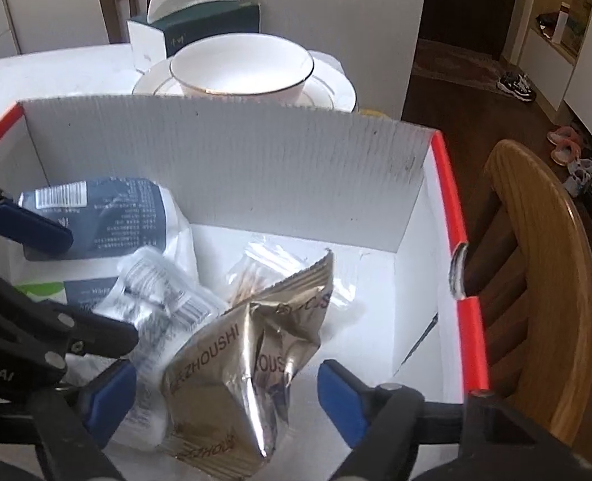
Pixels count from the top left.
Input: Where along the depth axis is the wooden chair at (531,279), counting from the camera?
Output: Depth: 34.6cm.
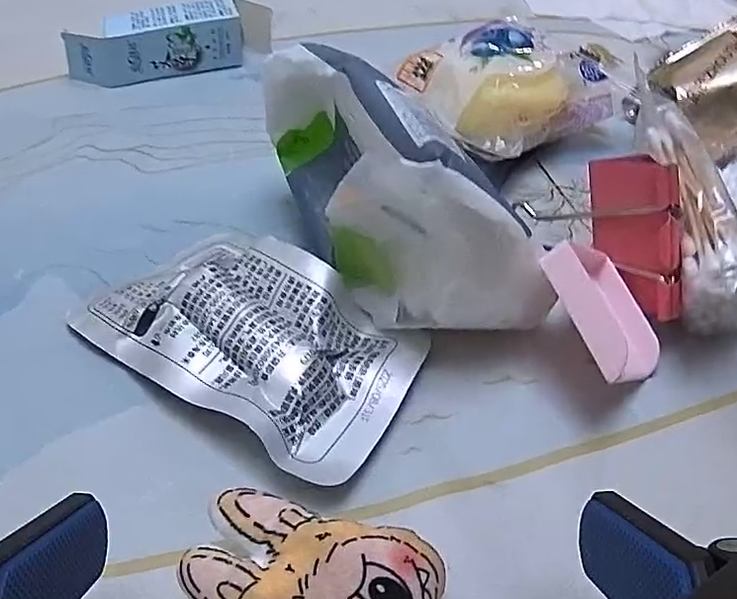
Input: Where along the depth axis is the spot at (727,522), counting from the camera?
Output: Depth: 19.0cm.
